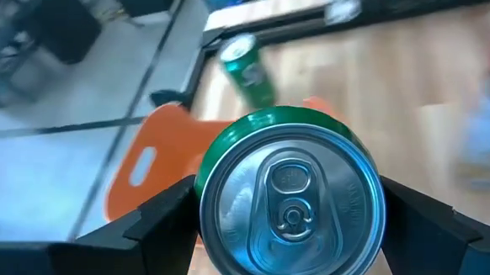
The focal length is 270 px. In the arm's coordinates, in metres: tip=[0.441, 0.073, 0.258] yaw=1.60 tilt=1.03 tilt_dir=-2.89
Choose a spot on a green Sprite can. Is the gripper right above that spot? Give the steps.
Green Sprite can: pixel (288, 186)
Spot straight below the gripper: (289, 188)
Gap right in the image ≈ 0.007 m
Gap up in the image ≈ -0.013 m
Image right, in the arm's axes = (cos(yaw), sin(yaw)) = (cos(1.60), sin(1.60)) = (-0.029, 1.000)
Image up, in the arm's axes = (-sin(yaw), cos(yaw)) = (-1.000, -0.029)
Move = gap right * image right + gap up * image up = 0.007 * (-0.029, 1.000) + (-0.013) * (-1.000, -0.029) = (0.013, 0.007) m
Target = tip + move = (0.441, 0.073) + (0.013, 0.007) = (0.454, 0.080) m
Distance to move = sqrt(0.013^2 + 0.007^2) = 0.015 m
Lined up (within 0.02 m)? 0.015 < 0.02, so yes
